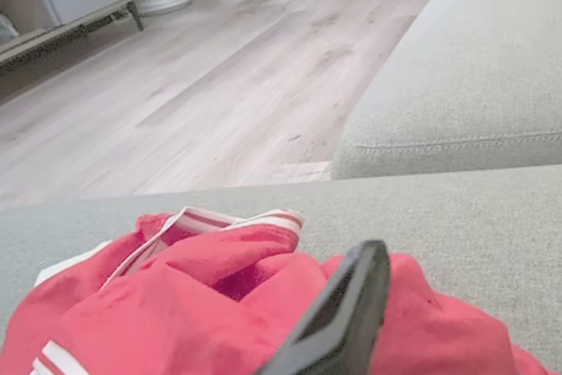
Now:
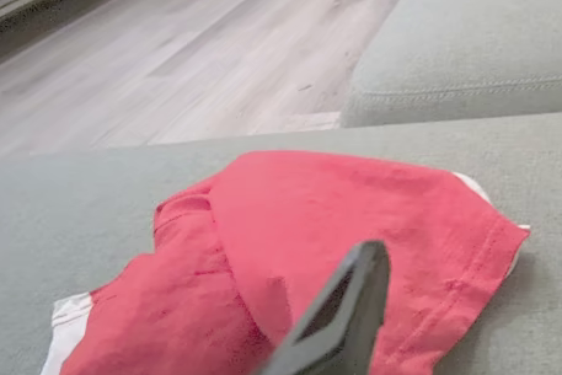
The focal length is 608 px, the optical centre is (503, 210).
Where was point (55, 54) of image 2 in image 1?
[45, 103]
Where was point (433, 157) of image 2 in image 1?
[421, 208]
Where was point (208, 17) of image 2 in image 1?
[199, 69]
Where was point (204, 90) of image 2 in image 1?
[194, 139]
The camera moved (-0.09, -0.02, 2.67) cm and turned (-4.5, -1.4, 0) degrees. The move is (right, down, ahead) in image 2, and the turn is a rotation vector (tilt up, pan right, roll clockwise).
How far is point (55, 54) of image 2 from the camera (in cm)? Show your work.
Same point in image 1: (45, 103)
Lens distortion: too large to triangulate
Depth by eye ≈ 209.7 cm
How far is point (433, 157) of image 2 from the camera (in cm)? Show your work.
Same point in image 1: (421, 208)
Lens distortion: small
Corrected for the turn = (421, 208) rotated by (4.5, 1.4, 0) degrees = (436, 160)
Parallax in x = 436 - 433 = 3 px, too small to triangulate
Depth by eye ≈ 43.0 cm
